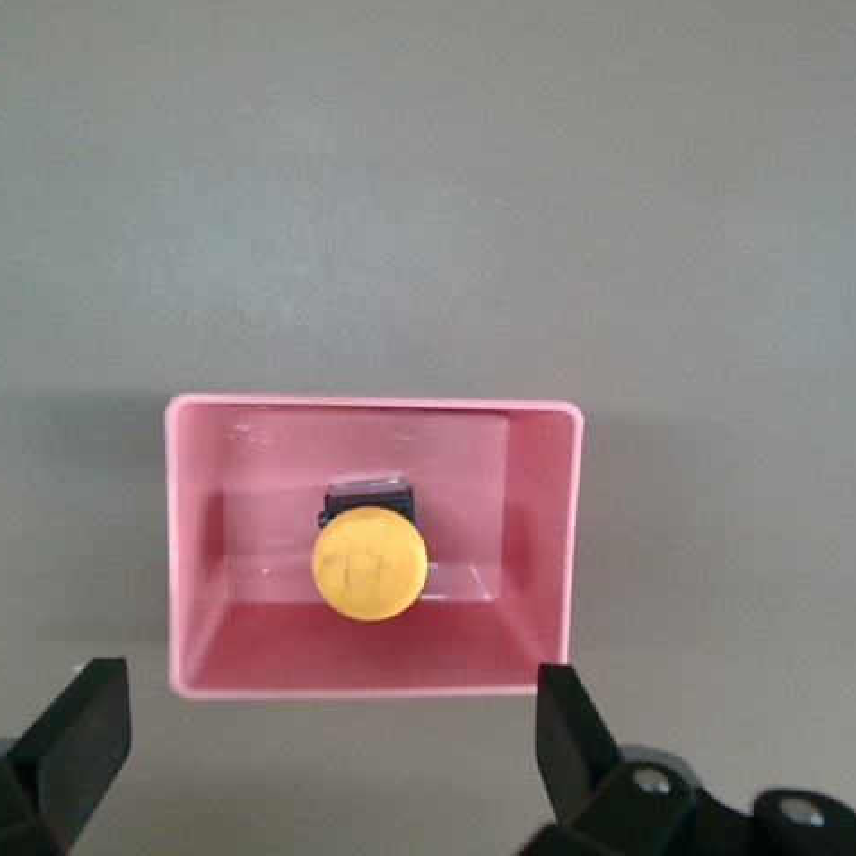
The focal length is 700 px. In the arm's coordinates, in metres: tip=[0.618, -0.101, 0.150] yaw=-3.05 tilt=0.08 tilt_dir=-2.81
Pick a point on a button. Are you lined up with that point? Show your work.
Button: at (368, 564)
Spot straight below the gripper: (333, 586)
Error right in the image ≈ 0.012 m
Error up in the image ≈ 0.007 m
Image right, in the arm's axes = (cos(yaw), sin(yaw)) = (cos(-3.05), sin(-3.05)) = (-0.996, -0.091)
Image up, in the arm's axes = (-sin(yaw), cos(yaw)) = (0.091, -0.996)
Move = error right · image right + error up · image up = 0.012 · (-0.996, -0.091) + 0.007 · (0.091, -0.996) = (-0.011, -0.008) m
Target = tip + move = (0.618, -0.101) + (-0.011, -0.008) = (0.607, -0.109) m
Distance to move = √((-0.011)² + (-0.008)²) = 0.014 m
Lined up (within 0.02 m)? 0.014 < 0.02, so yes
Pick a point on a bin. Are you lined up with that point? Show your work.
Bin: at (372, 675)
Spot straight below the gripper: (333, 586)
Error right in the image ≈ 0.014 m
Error up in the image ≈ -0.043 m
Image right, in the arm's axes = (cos(yaw), sin(yaw)) = (cos(-3.05), sin(-3.05)) = (-0.996, -0.091)
Image up, in the arm's axes = (-sin(yaw), cos(yaw)) = (0.091, -0.996)
Move = error right · image right + error up · image up = 0.014 · (-0.996, -0.091) + (-0.043) · (0.091, -0.996) = (-0.018, 0.042) m
Target = tip + move = (0.618, -0.101) + (-0.018, 0.042) = (0.600, -0.059) m
Distance to move = √((-0.018)² + 0.042²) = 0.046 m
Lined up (within 0.02 m)? 0.046 ≥ 0.02, so no
